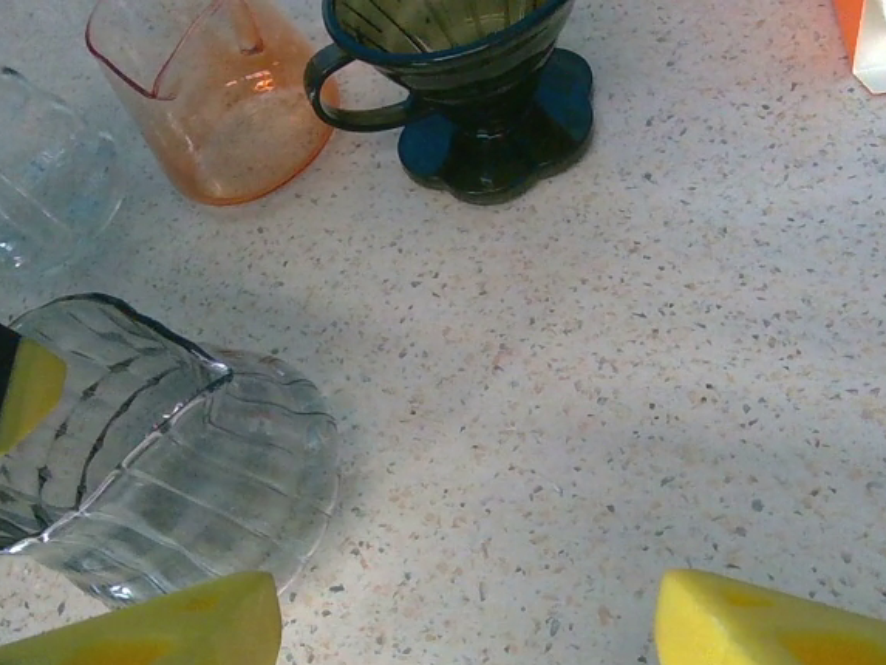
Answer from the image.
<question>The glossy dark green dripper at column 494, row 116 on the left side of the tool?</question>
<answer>Nope.</answer>
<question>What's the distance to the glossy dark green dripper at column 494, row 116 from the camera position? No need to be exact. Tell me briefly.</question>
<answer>Looks like 26 centimeters.</answer>
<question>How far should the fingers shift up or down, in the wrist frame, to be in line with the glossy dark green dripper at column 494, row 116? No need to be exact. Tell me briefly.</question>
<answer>6 centimeters up.</answer>
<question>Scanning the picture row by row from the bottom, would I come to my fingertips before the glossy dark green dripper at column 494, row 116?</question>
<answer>Yep.</answer>
